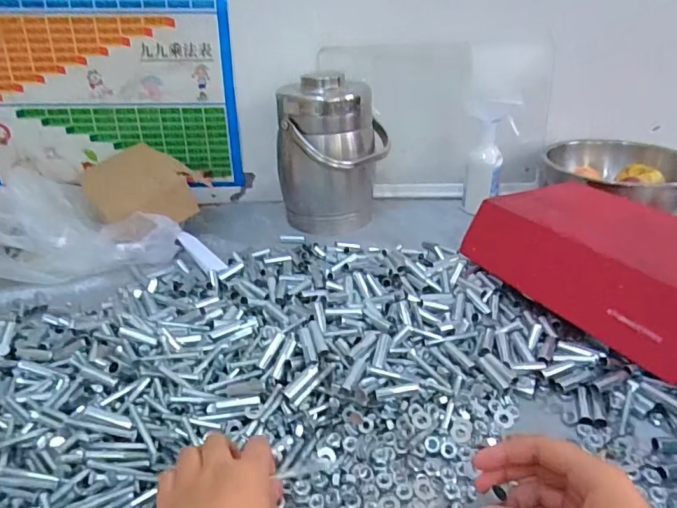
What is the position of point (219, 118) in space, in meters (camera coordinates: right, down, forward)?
(-0.212, -0.240, 0.876)

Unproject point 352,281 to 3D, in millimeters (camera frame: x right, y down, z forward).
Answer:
(16, 32, 588)

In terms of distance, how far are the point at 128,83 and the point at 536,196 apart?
0.686m

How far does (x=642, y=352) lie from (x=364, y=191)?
0.461 m

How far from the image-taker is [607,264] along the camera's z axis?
50.8 cm

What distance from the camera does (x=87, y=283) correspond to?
2.224ft

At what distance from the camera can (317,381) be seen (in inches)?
17.57

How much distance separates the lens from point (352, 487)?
0.379 meters

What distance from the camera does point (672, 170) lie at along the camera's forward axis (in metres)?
0.784

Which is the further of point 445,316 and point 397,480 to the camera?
point 445,316

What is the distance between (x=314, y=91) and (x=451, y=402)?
19.83 inches

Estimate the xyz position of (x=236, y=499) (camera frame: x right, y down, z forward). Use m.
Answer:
(-0.063, 0.150, 0.302)

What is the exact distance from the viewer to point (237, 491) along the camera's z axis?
0.309 metres

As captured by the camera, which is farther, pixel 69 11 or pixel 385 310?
pixel 69 11

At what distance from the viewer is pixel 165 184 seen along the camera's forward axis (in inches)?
28.43

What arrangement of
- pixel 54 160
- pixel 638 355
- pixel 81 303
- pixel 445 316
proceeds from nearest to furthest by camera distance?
pixel 638 355 → pixel 445 316 → pixel 81 303 → pixel 54 160

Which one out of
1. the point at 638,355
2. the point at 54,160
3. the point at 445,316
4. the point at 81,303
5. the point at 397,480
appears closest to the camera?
the point at 397,480

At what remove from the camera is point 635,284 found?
1.586 ft

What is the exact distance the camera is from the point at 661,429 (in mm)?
428

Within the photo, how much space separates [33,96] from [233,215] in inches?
15.39

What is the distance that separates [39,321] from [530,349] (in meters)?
0.551

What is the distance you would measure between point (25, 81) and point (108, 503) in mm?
760

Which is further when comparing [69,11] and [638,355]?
[69,11]
